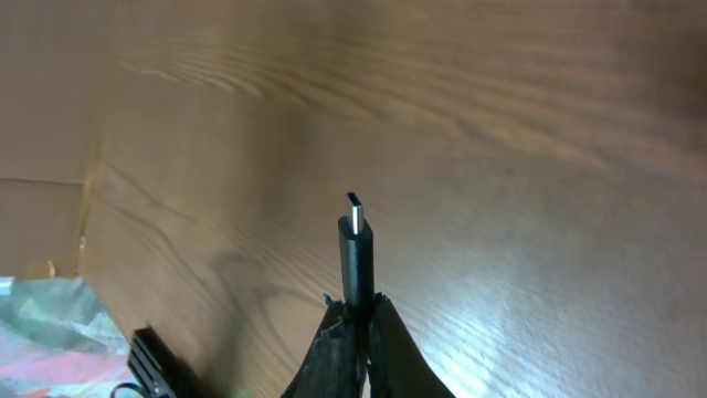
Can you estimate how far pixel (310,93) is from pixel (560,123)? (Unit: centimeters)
23.3 cm.

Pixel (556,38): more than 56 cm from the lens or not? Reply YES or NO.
NO.

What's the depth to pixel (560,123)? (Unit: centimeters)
22.9 cm.

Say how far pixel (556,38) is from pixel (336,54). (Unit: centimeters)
19.3 cm.

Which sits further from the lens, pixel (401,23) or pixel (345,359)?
Pixel (401,23).

